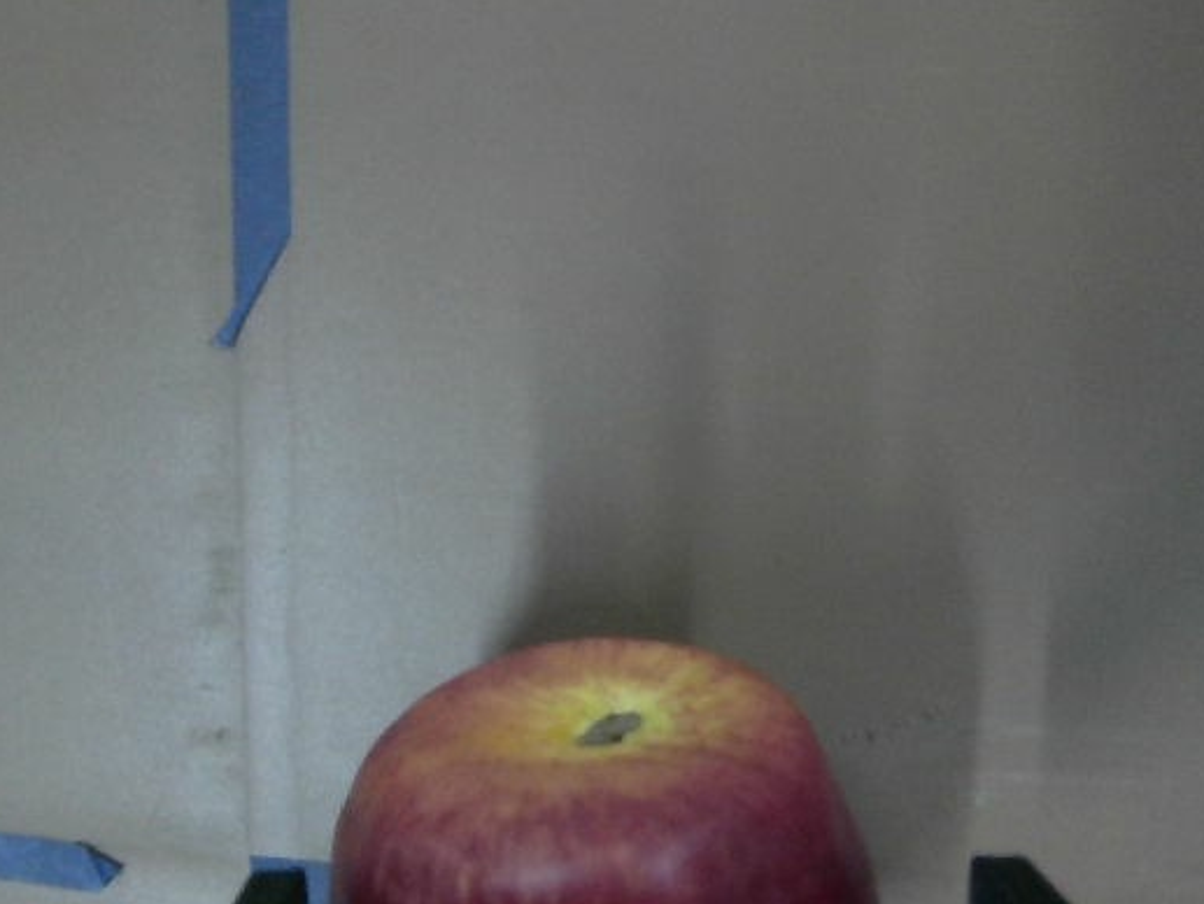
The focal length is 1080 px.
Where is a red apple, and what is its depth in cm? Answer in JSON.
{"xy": [602, 856], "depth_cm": 12.6}
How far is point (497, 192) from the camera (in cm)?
17.1
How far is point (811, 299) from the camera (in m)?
0.167
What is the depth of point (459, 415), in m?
0.178
